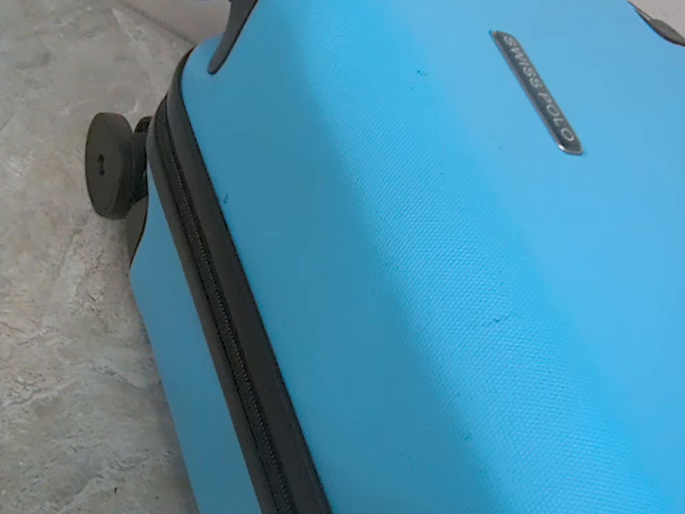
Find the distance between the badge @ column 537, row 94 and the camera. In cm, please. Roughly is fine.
22 centimeters.
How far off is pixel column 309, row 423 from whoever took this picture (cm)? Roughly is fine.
18 centimeters.
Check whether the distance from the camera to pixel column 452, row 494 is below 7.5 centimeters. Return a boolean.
False
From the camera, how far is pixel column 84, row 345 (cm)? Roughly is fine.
33 centimeters.
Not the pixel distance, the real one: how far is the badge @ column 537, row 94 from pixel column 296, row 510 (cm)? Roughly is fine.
15 centimeters.
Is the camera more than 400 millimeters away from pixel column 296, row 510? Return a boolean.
False
